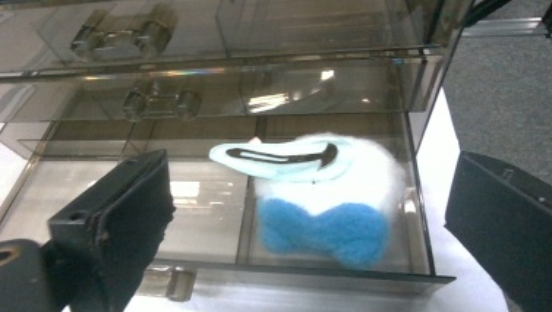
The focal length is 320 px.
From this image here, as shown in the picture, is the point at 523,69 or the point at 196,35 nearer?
the point at 196,35

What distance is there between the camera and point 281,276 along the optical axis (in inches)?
4.84

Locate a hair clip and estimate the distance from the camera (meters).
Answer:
(325, 199), 0.125 meters

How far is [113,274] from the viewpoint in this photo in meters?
0.07

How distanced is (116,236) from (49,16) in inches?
3.90

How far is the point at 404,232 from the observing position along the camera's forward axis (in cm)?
14.6

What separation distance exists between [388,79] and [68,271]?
120mm

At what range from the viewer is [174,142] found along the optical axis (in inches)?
7.61

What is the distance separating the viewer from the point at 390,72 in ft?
0.41

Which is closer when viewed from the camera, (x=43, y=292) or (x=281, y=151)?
(x=43, y=292)

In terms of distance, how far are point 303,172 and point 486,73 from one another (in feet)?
3.70

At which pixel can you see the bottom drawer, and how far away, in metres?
(208, 267), 0.122 metres

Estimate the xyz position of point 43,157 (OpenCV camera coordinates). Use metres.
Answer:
(-0.150, 0.001, 0.203)

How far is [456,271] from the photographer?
0.14 meters

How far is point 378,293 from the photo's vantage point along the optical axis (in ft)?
0.44

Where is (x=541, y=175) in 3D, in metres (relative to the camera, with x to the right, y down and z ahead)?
(0.677, 0.049, 0.808)

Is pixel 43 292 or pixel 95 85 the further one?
pixel 95 85

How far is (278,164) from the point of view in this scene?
0.14 m

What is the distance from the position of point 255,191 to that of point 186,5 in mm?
81
